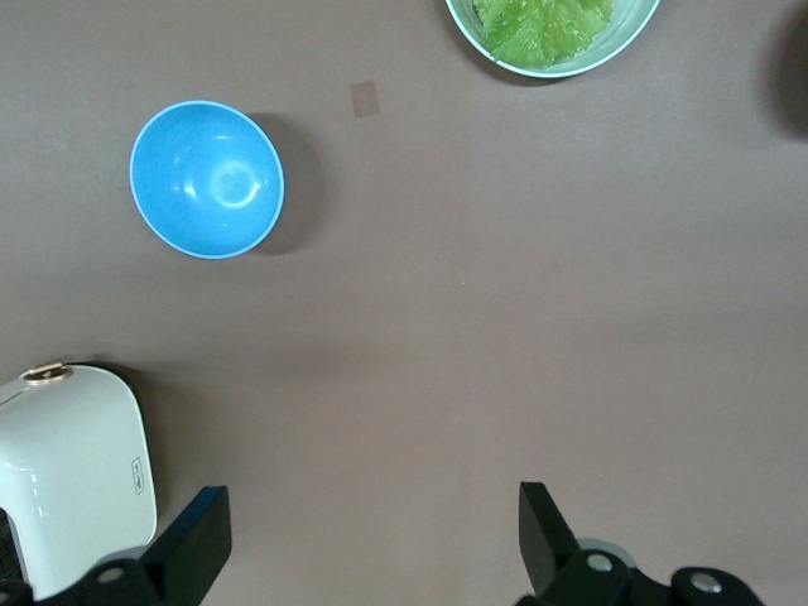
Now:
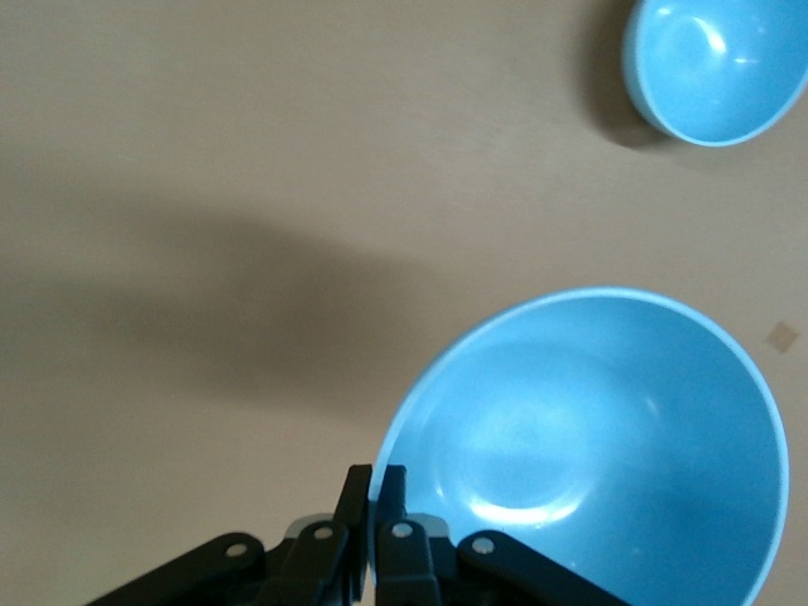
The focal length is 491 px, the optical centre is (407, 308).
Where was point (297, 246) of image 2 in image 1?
[588, 304]
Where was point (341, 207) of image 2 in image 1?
[613, 267]
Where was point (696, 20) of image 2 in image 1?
out of view
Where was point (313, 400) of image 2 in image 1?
[623, 411]
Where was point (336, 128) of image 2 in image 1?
[597, 214]
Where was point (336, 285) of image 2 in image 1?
[622, 323]
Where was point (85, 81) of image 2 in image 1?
[431, 245]
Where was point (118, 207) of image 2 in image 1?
[464, 317]
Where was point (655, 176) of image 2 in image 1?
out of view
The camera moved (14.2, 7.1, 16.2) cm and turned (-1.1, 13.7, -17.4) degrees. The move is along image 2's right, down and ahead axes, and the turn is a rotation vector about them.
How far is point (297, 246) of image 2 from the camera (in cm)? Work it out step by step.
Same point in image 1: (588, 304)
Lens distortion: small
Without the rotation = (588, 304) rotated by (1.1, -13.7, 17.4) degrees = (460, 329)
Disparity in x = 460 − 297 = 163 px
Pixels from centre = 460 − 407 = 53 px
Depth = (focal length × move right − pixels from centre × move ahead) ÷ disparity = (491 × 14.2 − 53 × 16.2) ÷ 163 = (6972.2 − 858.6) ÷ 163 = 6113.6 ÷ 163 = 37.5 cm
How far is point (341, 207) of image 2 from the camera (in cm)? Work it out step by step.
Same point in image 1: (613, 267)
Lens distortion: small
Without the rotation = (613, 267) rotated by (1.1, -13.7, 17.4) degrees = (491, 303)
Disparity in x = 491 − 341 = 150 px
Pixels from centre = 491 − 407 = 84 px
Depth = (focal length × move right − pixels from centre × move ahead) ÷ disparity = (491 × 14.2 − 84 × 16.2) ÷ 150 = (6972.2 − 1360.8) ÷ 150 = 5611.4 ÷ 150 = 37.4 cm
